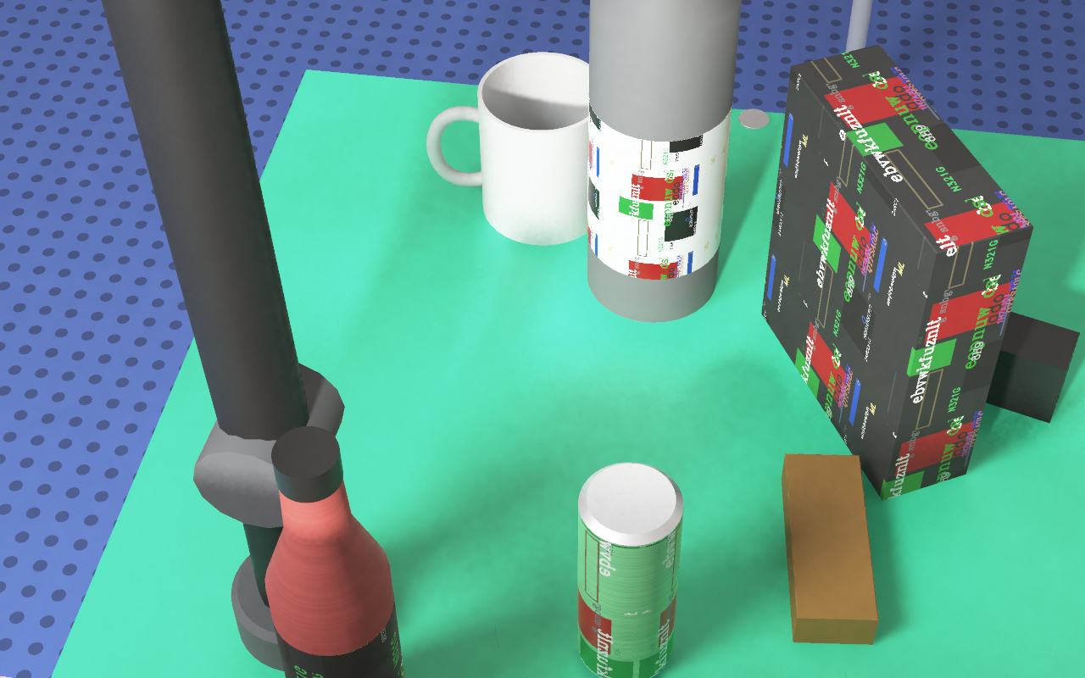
Q: Quick check: how far is the can at [628, 569] from the bottle at [327, 570] in cm? Leave out the unit.
A: 15.8
Q: What's the camera's distance to the can at [628, 569] in cm? Leave out the unit.
A: 83.8
Q: Hey, which is nearer the camera, the coin at [753, 119] or the bottle at [327, 570]?
A: bottle
